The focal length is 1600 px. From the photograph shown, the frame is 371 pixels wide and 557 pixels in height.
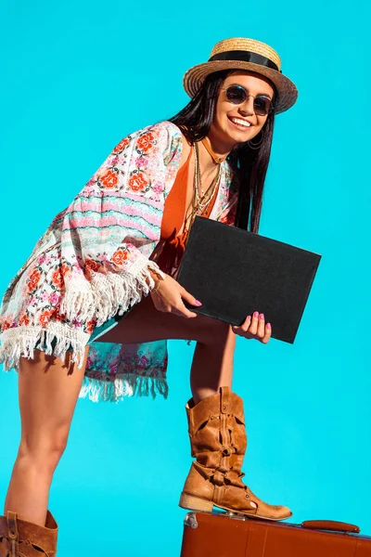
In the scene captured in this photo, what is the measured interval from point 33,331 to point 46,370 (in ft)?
0.36

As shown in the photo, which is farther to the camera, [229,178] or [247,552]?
[229,178]

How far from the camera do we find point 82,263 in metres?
4.09

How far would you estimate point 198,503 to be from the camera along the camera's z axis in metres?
4.18

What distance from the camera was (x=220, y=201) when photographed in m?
4.77

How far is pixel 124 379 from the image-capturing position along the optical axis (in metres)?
4.94

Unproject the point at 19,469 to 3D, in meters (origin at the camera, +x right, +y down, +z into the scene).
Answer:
(-0.41, 0.47, 3.94)

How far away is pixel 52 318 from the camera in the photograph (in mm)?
3994

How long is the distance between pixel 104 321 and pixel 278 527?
2.26 ft

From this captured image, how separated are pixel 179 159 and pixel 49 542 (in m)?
1.13

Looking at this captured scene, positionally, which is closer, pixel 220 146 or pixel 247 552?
pixel 247 552

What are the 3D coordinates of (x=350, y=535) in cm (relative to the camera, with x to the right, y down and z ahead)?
(40, 63, 390)

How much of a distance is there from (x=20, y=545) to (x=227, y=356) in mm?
909

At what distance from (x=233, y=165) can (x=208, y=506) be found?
1145mm

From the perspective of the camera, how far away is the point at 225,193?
15.7 feet

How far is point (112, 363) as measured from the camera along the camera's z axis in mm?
4902

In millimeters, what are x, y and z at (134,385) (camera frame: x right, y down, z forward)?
(-160, 333, 4964)

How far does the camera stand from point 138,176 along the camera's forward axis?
417cm

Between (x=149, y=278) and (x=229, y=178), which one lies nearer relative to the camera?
(x=149, y=278)

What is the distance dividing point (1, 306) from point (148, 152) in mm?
594

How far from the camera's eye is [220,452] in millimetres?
4300
